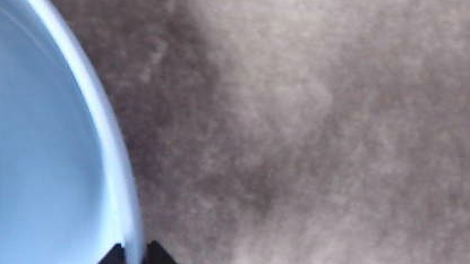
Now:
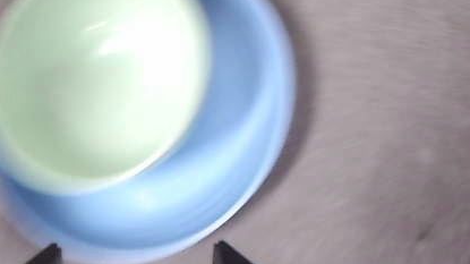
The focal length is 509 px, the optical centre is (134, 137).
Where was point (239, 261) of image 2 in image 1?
on the gripper
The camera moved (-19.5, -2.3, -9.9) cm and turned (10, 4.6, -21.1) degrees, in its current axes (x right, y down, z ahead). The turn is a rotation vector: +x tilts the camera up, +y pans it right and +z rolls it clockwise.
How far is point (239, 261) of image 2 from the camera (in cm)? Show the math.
Match in image 1: it moves with the camera, so can't triangulate
Depth ≈ 11.0 cm
